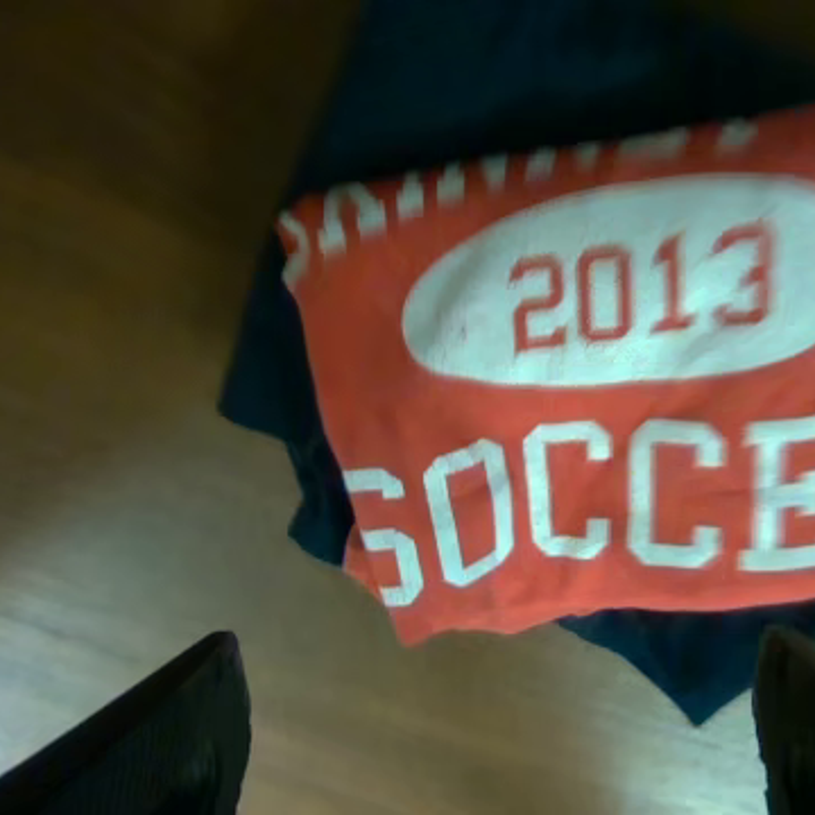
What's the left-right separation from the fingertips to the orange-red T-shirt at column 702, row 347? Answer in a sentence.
Measured left/right from the fingertips, the orange-red T-shirt sits 6.3 cm right.
